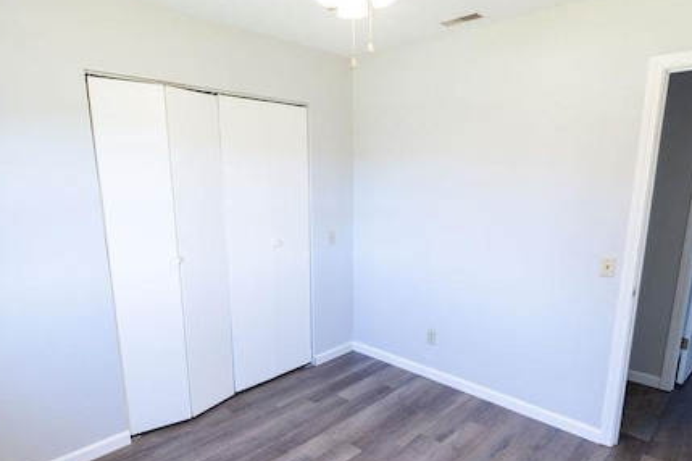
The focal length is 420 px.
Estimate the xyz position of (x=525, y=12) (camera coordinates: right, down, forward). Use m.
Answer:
(1.01, -1.21, 2.48)

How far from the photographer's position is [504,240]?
2.69 metres

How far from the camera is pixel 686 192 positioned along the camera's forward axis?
9.38ft

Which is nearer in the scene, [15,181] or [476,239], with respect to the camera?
[15,181]

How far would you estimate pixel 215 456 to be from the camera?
7.54ft

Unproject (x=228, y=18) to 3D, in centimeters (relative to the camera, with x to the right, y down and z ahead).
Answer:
(-67, -121, 262)

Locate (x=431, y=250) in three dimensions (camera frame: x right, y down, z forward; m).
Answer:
(0.64, 0.16, 3.11)

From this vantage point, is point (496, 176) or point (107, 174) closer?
point (107, 174)

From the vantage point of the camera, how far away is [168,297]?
8.33 ft

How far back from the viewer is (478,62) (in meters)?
2.75

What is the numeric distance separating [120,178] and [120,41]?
0.69 meters

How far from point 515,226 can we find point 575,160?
501 millimetres

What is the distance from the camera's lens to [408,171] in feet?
10.5

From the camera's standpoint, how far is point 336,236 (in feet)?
11.5

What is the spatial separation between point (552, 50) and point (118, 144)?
7.88 ft

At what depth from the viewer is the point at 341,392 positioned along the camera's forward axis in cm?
300

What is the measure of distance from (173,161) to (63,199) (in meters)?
0.59

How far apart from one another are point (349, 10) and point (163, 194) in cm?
152

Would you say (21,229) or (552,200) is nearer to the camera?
(21,229)

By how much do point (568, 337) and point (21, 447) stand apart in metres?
3.00

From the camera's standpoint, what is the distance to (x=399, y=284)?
132 inches
